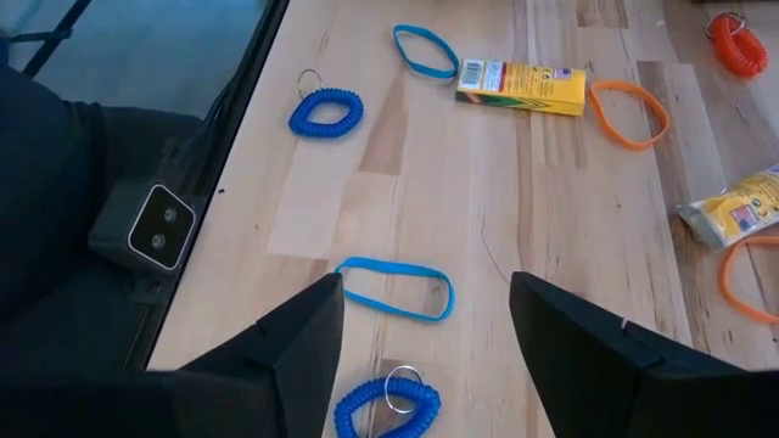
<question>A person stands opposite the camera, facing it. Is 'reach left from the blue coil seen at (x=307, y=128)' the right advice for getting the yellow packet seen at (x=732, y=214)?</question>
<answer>yes</answer>
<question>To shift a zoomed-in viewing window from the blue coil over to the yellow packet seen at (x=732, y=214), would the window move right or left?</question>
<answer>right</answer>
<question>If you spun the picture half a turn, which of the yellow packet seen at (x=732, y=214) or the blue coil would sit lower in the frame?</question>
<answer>the blue coil</answer>
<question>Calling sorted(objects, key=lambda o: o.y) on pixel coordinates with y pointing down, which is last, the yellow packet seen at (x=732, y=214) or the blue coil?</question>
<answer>the yellow packet</answer>
